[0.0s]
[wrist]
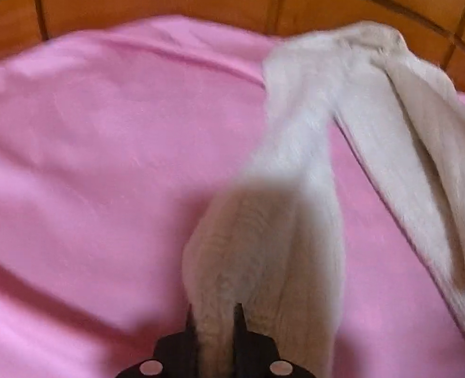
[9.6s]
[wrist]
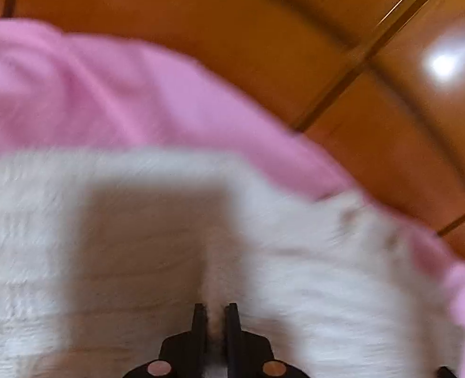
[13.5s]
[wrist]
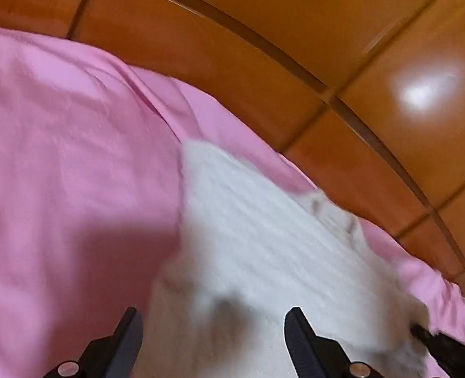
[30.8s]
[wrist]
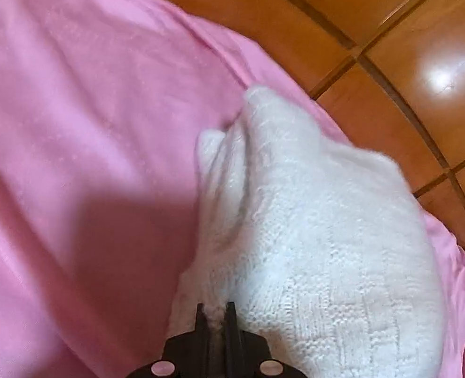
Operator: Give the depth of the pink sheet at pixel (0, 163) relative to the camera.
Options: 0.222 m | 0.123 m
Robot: 0.123 m
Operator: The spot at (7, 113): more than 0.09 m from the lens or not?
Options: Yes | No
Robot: Yes
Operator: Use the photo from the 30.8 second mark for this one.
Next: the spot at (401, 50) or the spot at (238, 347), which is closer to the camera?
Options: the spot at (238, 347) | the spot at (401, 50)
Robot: the spot at (238, 347)
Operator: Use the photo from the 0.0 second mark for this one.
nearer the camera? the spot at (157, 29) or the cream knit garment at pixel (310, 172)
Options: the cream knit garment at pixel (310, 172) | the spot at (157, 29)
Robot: the cream knit garment at pixel (310, 172)
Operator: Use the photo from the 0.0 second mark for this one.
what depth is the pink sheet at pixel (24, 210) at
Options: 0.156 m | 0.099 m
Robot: 0.156 m
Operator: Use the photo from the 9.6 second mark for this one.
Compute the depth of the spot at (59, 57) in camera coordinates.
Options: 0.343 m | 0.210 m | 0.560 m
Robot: 0.210 m
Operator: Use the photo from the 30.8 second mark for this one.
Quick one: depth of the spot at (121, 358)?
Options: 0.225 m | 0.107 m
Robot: 0.107 m
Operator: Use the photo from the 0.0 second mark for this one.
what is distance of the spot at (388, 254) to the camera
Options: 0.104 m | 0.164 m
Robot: 0.164 m
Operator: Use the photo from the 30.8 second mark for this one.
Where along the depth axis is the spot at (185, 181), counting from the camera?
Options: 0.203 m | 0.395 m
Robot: 0.203 m
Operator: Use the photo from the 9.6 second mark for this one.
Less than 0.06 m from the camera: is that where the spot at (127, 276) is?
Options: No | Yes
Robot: No
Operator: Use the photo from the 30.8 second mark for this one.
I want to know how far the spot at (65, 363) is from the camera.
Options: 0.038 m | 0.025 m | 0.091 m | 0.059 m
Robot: 0.091 m
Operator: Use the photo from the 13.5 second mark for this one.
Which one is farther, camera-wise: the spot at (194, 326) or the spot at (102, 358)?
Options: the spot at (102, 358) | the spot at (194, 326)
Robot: the spot at (194, 326)
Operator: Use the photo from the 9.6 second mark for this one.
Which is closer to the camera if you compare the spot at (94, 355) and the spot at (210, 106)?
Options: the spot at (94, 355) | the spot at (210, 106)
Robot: the spot at (94, 355)
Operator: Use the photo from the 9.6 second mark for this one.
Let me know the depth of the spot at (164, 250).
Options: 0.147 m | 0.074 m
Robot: 0.147 m
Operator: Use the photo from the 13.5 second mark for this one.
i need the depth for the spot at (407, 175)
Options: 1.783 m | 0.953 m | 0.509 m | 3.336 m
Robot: 0.509 m
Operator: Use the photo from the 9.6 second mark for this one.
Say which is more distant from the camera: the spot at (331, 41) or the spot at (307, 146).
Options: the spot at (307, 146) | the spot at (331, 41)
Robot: the spot at (307, 146)
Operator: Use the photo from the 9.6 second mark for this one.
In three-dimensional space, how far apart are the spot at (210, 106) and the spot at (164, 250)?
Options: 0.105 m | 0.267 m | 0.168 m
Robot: 0.168 m
